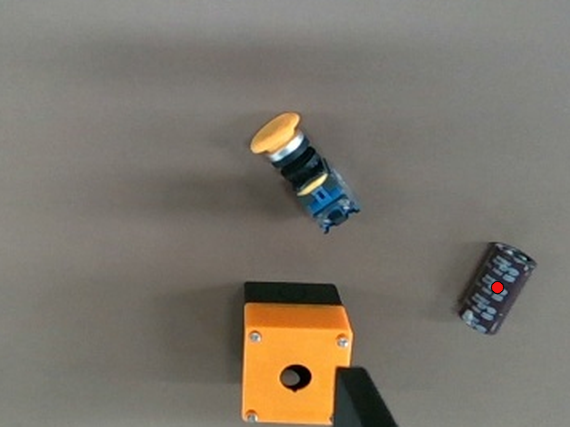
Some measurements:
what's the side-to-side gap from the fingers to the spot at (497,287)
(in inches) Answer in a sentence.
The left/right gap between the gripper fingers and the spot at (497,287) measures 9 in to the right.
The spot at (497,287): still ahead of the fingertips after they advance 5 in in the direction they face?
yes
